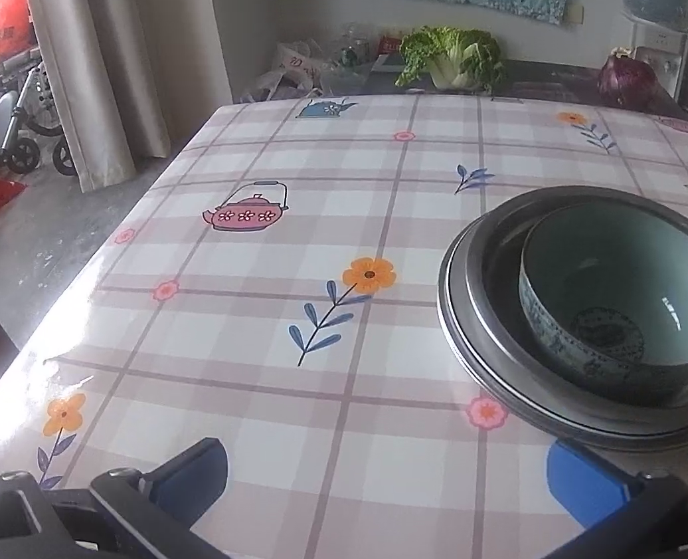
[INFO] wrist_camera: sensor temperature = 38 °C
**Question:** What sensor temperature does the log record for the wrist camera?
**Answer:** The log records a wrist camera sensor temperature of 38 °C.

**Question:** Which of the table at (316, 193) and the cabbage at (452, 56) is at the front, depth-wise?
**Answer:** The table.

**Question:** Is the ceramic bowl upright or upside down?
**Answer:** The ceramic bowl is upright, with its opening facing upwards.

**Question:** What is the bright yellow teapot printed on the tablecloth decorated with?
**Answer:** The teapot printed on the tablecloth is pink rather than bright yellow, and it is decorated with small flowers.

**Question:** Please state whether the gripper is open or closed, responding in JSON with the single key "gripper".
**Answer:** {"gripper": "open"}

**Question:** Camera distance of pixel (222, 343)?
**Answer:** Approximately 310 mm.

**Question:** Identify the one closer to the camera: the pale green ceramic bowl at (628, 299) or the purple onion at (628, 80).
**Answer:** The pale green ceramic bowl.

